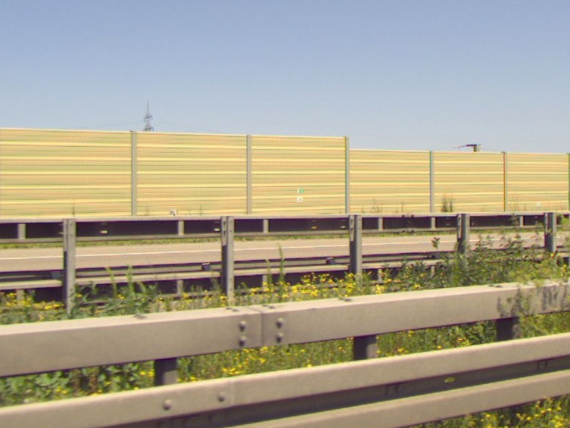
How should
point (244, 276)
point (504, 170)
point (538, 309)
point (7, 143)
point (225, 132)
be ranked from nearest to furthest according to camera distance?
point (538, 309)
point (244, 276)
point (7, 143)
point (225, 132)
point (504, 170)

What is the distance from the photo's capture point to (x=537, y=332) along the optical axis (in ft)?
15.2

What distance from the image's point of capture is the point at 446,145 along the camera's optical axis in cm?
3662

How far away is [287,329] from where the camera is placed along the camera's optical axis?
3.24 m

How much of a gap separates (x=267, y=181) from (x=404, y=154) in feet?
24.8

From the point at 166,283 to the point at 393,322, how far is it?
291 centimetres

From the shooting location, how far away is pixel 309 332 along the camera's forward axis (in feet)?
10.9

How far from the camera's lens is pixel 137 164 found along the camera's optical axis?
28.4 meters

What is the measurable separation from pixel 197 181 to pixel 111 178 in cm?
356

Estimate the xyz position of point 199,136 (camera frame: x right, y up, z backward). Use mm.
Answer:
(-3458, 2998, -29765)

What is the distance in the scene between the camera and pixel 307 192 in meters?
32.5

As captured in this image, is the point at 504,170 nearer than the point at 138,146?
No

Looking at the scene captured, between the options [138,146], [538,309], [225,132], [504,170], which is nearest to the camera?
[538,309]

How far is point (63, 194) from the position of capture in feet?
88.4

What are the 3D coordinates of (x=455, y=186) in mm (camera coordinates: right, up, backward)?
(8427, 1330, -37072)

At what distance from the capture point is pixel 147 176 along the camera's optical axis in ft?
93.8

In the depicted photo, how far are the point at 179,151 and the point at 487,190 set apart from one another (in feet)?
56.0

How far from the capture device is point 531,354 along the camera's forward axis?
12.5 ft

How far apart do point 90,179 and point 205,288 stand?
22673mm

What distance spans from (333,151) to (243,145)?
455 cm

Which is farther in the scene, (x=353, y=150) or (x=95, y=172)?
(x=353, y=150)

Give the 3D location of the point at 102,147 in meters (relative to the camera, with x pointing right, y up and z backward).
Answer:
(-6.82, 2.40, -27.62)
